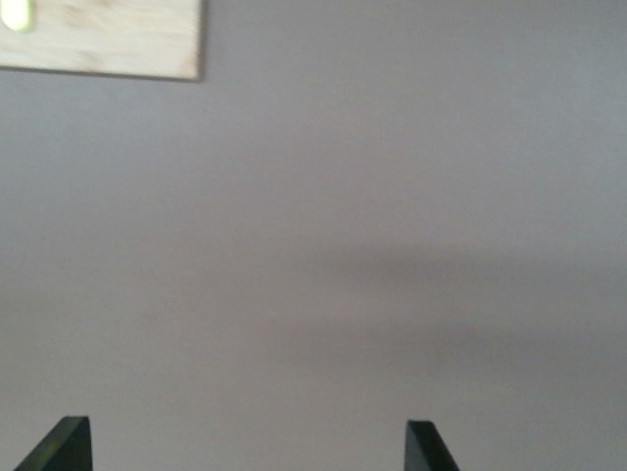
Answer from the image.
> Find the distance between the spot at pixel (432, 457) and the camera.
12.6 cm
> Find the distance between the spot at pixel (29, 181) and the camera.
50.9 cm
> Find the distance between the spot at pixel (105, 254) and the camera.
52.5 cm
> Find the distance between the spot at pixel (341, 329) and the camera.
54.7 cm
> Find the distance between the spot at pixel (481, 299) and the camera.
54.5 cm
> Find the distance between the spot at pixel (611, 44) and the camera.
50.4 cm
